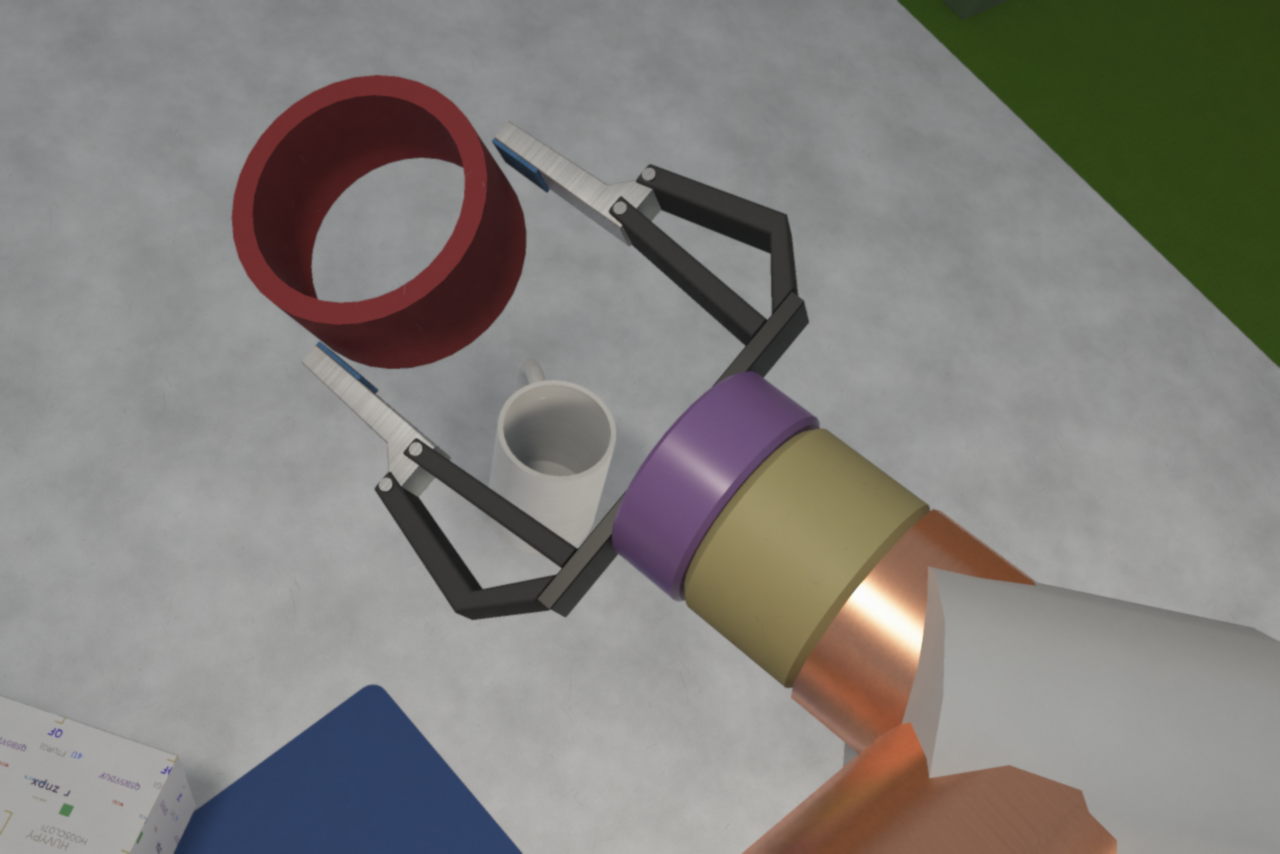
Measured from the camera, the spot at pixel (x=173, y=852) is 69.1 centimetres away.
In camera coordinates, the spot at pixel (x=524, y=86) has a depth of 102.1 centimetres.
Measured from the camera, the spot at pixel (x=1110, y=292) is 100.5 centimetres away.
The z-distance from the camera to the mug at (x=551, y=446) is 83.1 centimetres.
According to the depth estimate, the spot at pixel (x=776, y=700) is 79.0 centimetres from the camera.
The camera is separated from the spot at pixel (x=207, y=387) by 84.0 centimetres.
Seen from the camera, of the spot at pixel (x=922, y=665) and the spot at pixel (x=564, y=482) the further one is the spot at pixel (x=564, y=482).
